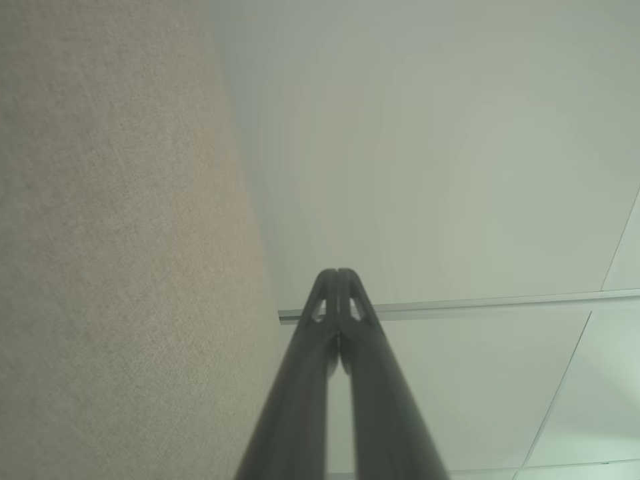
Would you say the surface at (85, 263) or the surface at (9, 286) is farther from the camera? surface at (85, 263)
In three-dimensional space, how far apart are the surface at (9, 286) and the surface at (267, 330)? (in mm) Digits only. 351
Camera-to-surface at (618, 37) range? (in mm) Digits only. 474
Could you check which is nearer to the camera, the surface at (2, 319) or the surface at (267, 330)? surface at (2, 319)
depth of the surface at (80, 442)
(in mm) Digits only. 155
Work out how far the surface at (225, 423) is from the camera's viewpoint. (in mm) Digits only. 293
